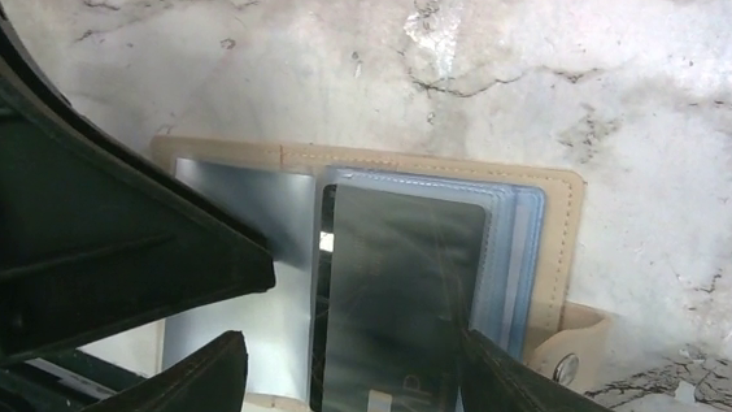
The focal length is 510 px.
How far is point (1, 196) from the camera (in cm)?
13.2
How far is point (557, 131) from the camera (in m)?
0.15
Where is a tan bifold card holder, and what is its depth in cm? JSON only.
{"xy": [565, 339], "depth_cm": 15.7}
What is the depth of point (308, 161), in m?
0.18
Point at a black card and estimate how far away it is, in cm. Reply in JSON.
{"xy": [400, 255], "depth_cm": 16.6}
